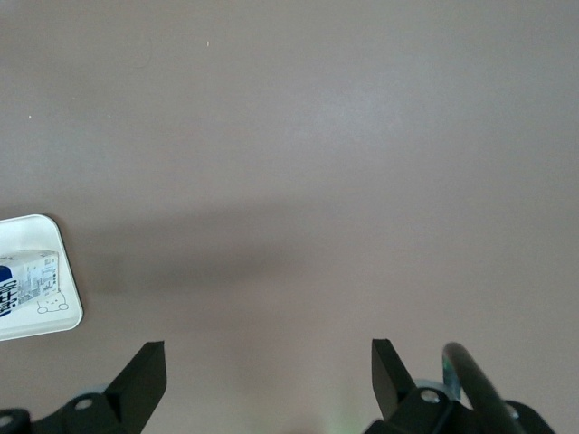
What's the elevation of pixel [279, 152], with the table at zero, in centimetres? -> approximately 0.0cm
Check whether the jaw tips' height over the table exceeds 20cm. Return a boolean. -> true
